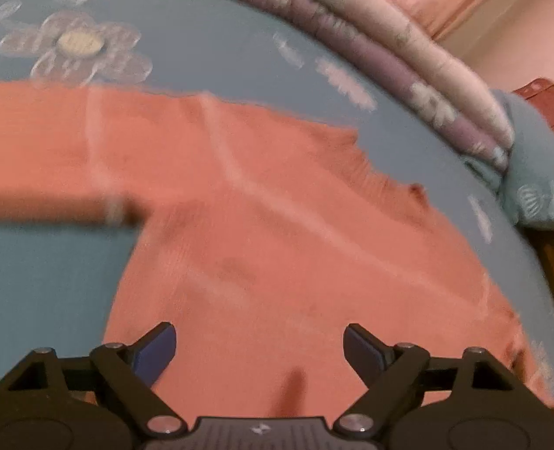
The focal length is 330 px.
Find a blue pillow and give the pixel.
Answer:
(544, 175)

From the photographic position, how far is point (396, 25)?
653 millimetres

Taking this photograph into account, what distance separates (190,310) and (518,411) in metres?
0.151

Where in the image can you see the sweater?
(264,241)

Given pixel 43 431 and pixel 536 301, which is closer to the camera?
pixel 43 431

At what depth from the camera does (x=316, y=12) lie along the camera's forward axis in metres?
0.649

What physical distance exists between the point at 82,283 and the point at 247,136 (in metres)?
0.187

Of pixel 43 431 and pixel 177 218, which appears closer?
pixel 43 431

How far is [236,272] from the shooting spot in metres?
0.192

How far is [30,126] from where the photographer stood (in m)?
0.166

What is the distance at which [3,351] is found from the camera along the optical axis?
0.102m

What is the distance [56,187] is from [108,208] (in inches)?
1.34

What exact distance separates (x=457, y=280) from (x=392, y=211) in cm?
12.1

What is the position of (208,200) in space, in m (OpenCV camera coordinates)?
(-0.044, -0.016, 0.207)

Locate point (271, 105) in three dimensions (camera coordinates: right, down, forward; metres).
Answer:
(-0.005, -0.142, 0.367)

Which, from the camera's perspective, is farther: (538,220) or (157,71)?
(538,220)

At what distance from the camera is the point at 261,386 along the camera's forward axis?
16.0cm

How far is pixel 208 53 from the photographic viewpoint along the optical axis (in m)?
0.378

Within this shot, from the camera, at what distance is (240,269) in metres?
0.195
